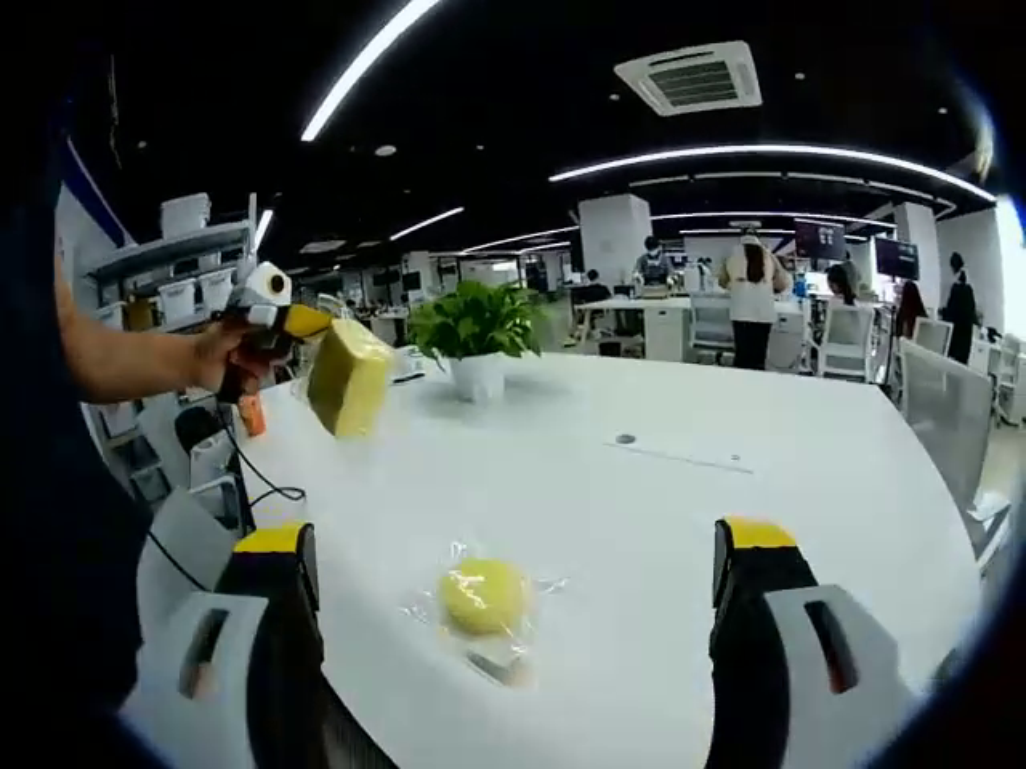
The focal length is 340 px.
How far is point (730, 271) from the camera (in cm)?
218.3
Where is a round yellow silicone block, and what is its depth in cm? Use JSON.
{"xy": [483, 591], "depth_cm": 26.6}
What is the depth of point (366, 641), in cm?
23.6
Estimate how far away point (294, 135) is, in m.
1.911
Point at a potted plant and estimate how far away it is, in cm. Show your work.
Pixel: (478, 324)
Opposite edges: (449, 360), (526, 292)
Size in the image = √((526 - 449)² + (360 - 292)²) = 103 px
Actual size ≈ 27.3 cm
Distance from the camera = focal length × actual size / size in the image = 340 × 27.3 / 103 = 90.1 cm
